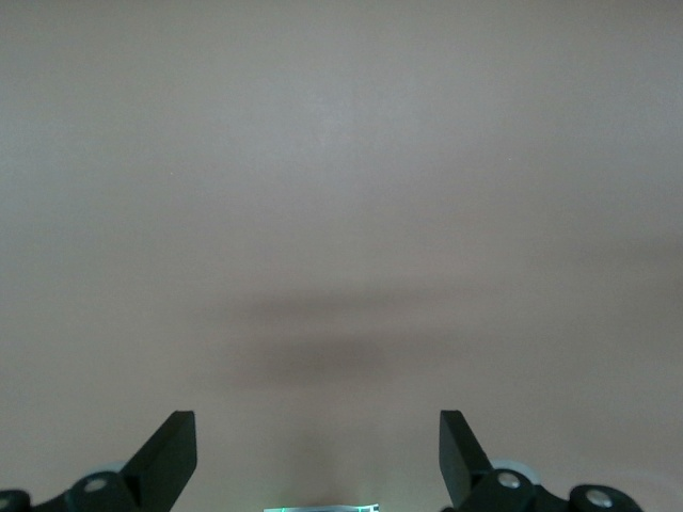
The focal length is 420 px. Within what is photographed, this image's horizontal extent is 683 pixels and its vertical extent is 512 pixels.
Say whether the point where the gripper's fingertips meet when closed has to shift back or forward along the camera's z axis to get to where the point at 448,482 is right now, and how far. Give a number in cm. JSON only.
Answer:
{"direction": "back", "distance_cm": 2.3}

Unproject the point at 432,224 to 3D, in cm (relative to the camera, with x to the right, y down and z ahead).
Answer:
(12.9, -5.3, 60.6)

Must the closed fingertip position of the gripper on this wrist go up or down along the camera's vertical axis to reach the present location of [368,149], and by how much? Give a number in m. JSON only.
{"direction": "up", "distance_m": 0.220}

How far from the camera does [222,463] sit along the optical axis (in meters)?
0.671

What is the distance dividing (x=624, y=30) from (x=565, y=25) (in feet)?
0.270

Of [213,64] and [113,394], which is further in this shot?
[113,394]

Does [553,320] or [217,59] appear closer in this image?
[217,59]

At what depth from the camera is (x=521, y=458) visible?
0.670 m

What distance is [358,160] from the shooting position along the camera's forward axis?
1.938ft

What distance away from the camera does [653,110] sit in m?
0.580

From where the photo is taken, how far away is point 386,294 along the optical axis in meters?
0.624

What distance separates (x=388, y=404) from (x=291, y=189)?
14.43 inches

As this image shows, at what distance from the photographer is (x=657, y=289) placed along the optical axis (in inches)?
24.54

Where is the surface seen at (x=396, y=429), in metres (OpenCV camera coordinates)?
(0.083, 0.271, 0.661)

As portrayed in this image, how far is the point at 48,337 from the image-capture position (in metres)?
0.632

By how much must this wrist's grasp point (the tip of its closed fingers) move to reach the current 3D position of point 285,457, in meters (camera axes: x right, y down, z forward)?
(-0.086, 0.257, 0.505)

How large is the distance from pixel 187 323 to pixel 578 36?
69.6cm

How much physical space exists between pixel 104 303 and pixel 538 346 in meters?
0.669

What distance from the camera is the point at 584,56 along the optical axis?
56.8cm

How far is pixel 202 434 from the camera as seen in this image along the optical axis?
0.661 meters

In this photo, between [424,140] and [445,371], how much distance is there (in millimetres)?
352

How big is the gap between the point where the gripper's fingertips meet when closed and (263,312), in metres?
0.477

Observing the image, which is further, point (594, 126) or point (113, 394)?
point (113, 394)

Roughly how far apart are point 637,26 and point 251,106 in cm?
54.1

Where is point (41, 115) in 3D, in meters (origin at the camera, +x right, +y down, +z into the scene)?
(-0.429, -0.205, 0.579)
